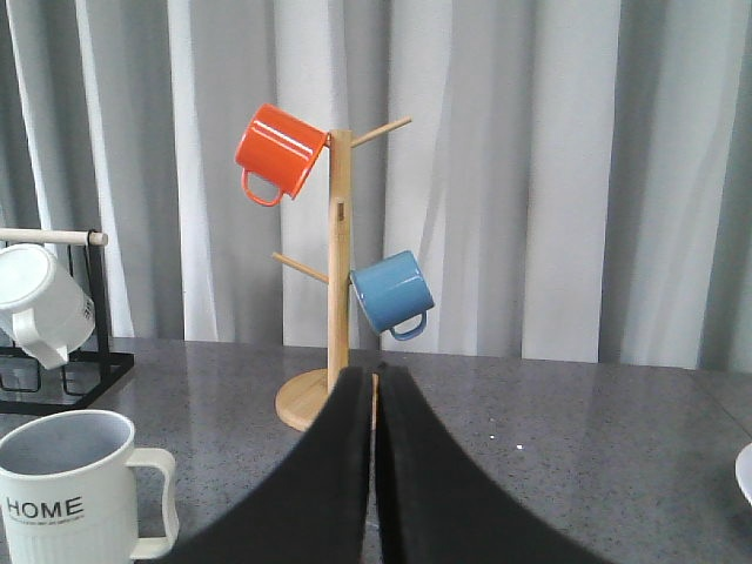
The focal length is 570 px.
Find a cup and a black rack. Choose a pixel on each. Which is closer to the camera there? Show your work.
Cup: at (393, 293), depth ~ 56.2 cm
Black rack: at (102, 367), depth ~ 65.4 cm
Depths: 56.2 < 65.4
Closer to the camera: cup
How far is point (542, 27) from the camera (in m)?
0.638
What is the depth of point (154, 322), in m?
0.809
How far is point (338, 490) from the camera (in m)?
0.071
